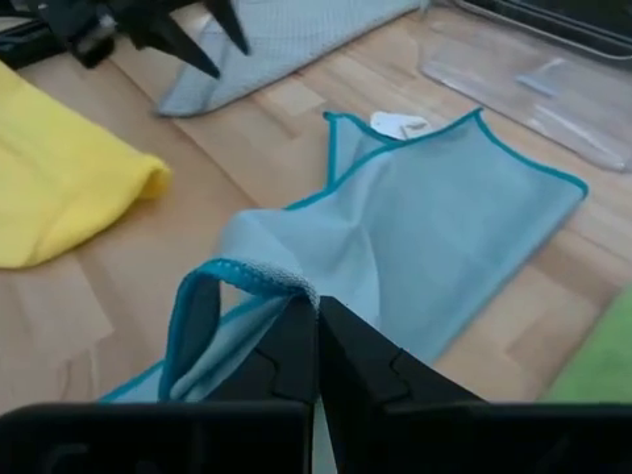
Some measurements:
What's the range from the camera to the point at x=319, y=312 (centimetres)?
9.5 cm

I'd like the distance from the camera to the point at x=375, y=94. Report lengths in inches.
17.2 in

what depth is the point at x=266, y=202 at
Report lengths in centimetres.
34.3 cm

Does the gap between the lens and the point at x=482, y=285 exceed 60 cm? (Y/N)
N

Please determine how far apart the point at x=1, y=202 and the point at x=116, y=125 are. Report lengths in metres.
0.129 m

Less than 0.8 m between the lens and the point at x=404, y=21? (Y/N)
Y

